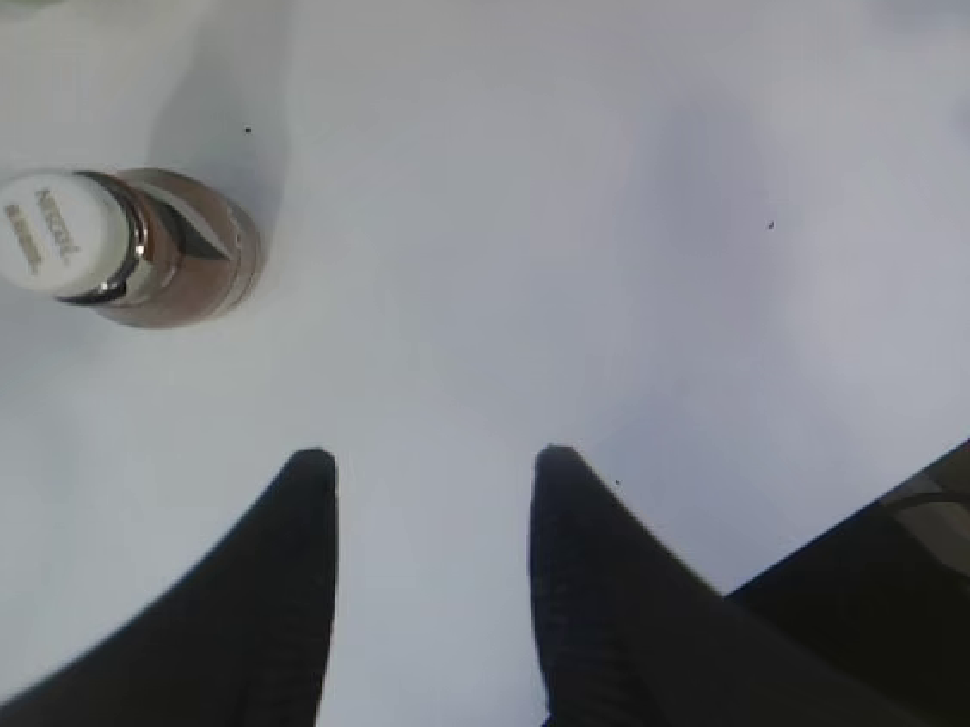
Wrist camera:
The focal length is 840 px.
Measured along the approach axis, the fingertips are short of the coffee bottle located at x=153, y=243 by 0.128 m.
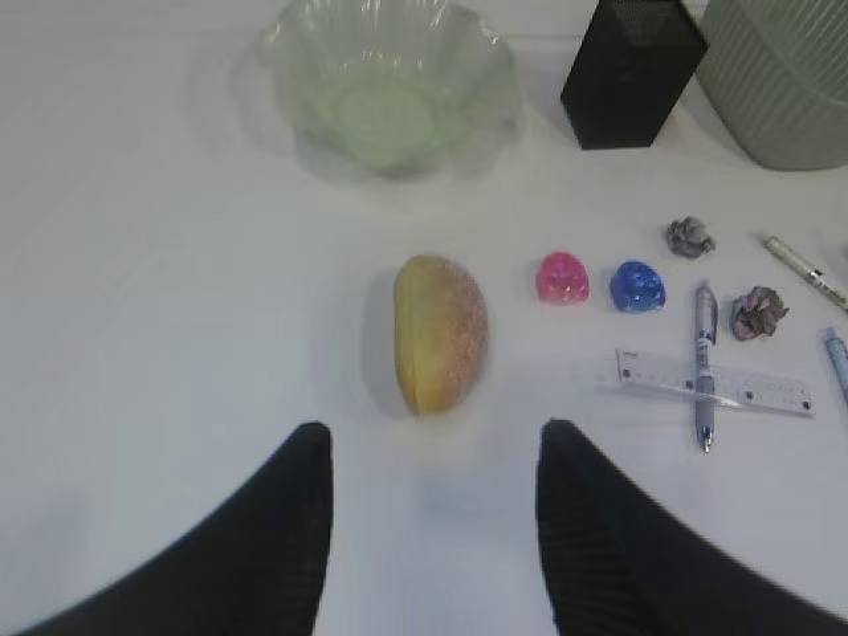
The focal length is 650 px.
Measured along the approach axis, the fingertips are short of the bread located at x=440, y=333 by 0.265 m.
